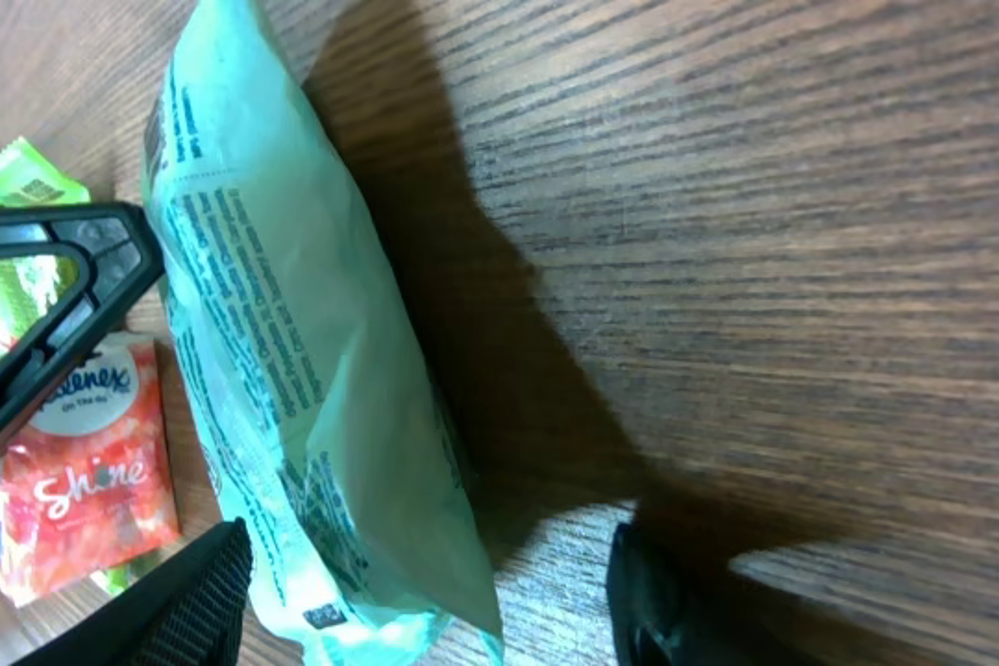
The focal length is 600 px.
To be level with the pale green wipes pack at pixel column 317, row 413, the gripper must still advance 9 mm.
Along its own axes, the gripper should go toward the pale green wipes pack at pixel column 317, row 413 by 17 mm to the left and 20 mm up.
